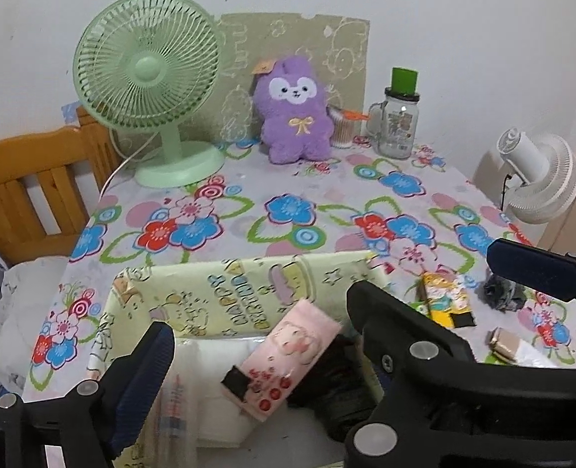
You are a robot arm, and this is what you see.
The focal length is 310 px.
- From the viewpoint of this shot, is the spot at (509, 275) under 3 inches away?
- no
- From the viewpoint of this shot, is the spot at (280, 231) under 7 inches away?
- no
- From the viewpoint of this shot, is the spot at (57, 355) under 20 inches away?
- yes
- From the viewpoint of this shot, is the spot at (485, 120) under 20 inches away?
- no
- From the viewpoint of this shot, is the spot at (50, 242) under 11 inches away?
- no
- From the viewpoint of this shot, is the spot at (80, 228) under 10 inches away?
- no
